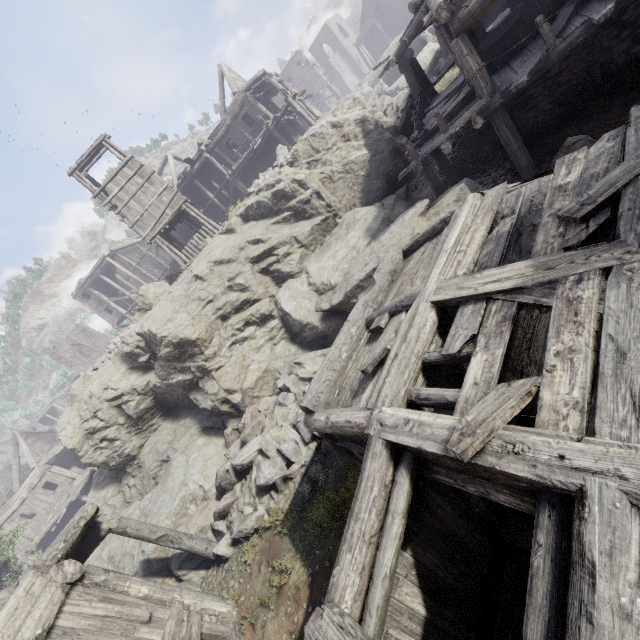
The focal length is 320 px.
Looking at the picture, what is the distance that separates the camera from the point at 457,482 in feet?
11.1

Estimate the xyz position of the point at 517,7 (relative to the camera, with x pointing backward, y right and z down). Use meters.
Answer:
(-9.27, 5.72, -9.06)

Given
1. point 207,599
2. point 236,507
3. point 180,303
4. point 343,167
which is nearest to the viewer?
point 207,599

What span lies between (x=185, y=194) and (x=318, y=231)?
18.4m

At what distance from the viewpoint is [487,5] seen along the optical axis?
8070mm

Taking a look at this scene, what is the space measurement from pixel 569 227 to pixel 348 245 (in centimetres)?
1036

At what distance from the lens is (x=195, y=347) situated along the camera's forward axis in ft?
43.1

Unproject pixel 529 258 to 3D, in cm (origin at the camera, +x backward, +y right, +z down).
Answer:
(-407, 266, -78)

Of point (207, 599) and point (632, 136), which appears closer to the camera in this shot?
point (632, 136)

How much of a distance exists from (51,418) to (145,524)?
7674 cm

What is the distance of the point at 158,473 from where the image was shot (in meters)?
14.7

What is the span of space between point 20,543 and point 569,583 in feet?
120

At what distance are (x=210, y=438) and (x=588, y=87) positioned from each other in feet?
60.3

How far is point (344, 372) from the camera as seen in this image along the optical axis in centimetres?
630

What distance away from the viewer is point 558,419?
2.63 m

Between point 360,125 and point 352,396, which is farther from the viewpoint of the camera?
point 360,125

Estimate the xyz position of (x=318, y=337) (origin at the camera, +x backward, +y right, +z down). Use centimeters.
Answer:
(-1311, -6, 72)

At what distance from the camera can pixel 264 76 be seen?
2341cm

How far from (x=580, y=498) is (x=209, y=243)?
1821cm

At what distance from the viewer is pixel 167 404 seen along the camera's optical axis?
15.6m

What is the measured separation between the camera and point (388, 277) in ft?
24.0

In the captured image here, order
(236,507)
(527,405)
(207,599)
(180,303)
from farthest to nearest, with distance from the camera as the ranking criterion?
1. (180,303)
2. (236,507)
3. (207,599)
4. (527,405)

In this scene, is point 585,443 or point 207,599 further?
point 207,599
